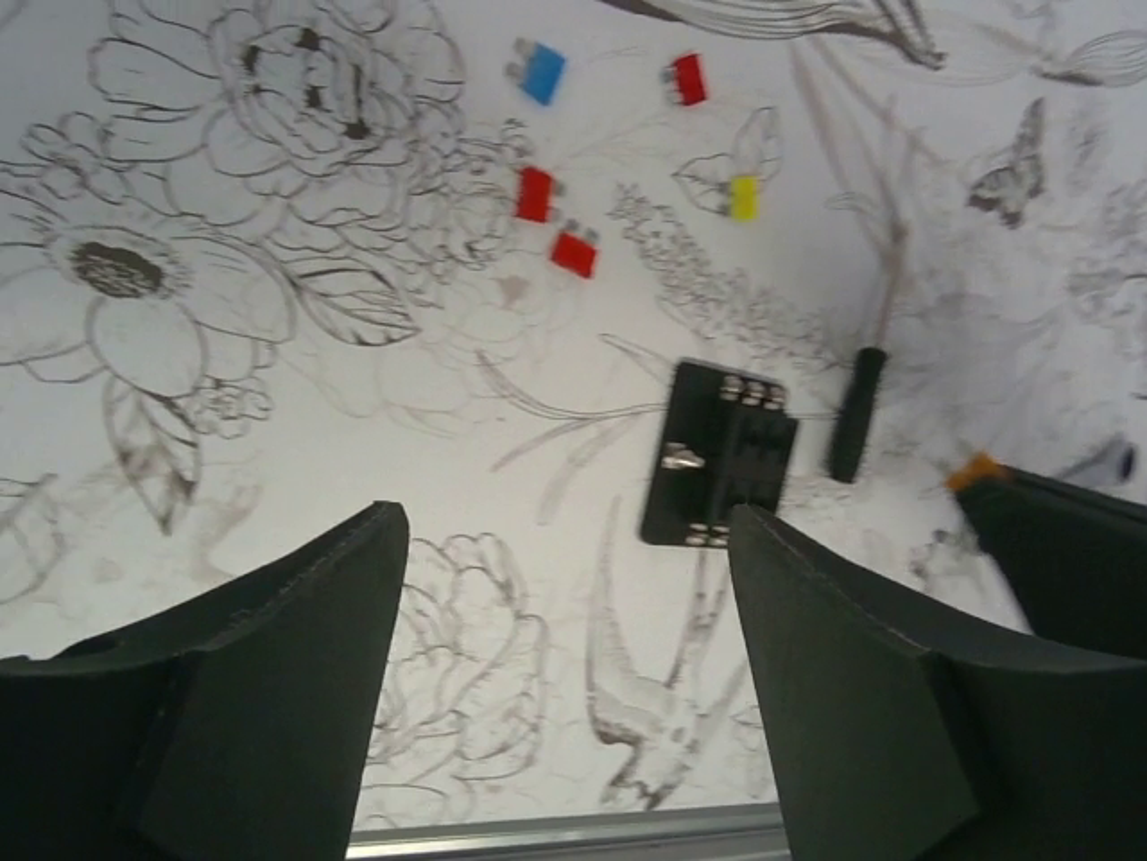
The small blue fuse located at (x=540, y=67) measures 0.7in across.
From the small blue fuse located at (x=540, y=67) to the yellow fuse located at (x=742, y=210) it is 4.5in.
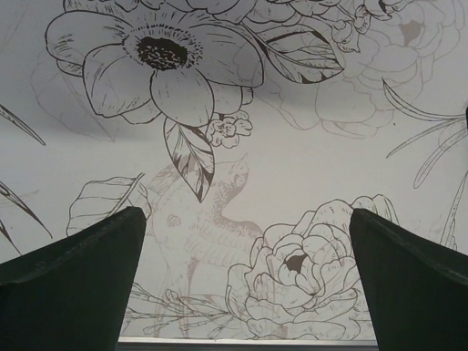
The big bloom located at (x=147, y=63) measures 2.3in across.
